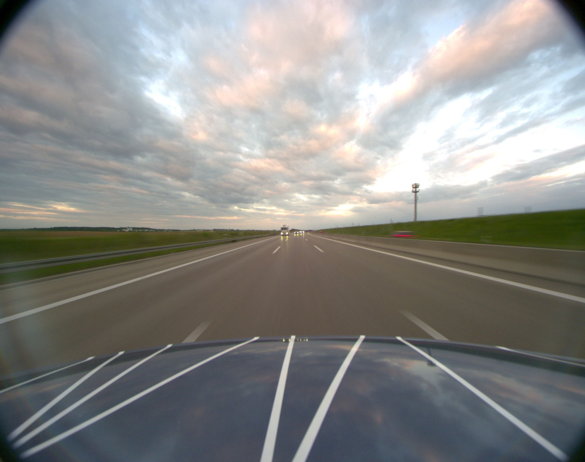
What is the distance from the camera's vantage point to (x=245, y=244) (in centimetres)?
2565

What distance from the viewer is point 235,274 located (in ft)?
26.8

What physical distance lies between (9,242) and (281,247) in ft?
53.3

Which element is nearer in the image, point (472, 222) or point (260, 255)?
point (260, 255)

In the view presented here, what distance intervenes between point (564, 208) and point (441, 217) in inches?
859

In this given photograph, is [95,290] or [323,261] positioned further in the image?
[323,261]

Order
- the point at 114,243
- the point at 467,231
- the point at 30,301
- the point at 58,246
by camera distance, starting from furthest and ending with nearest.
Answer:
the point at 467,231 → the point at 114,243 → the point at 58,246 → the point at 30,301

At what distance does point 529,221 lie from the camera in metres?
27.6

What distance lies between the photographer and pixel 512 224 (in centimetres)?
2896

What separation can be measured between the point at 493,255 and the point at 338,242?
17217 millimetres

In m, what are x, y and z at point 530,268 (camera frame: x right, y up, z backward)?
(6.85, -1.03, -5.95)

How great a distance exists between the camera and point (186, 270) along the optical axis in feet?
30.7

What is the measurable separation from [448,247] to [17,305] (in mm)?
14509

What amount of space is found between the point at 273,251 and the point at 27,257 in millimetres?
12577

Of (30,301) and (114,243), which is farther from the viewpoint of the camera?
(114,243)

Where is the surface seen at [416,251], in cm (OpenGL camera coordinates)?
(686, -103, -1147)

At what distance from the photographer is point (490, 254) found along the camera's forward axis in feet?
23.7

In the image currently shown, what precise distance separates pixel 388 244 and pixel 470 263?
731 cm

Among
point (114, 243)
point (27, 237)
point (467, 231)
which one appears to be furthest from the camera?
point (467, 231)

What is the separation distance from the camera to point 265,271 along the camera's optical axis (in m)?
8.66

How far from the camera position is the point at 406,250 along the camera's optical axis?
12502 mm

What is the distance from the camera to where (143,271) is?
9429 millimetres

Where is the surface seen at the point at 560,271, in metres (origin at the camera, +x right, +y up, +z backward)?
(6.91, -1.00, -5.32)
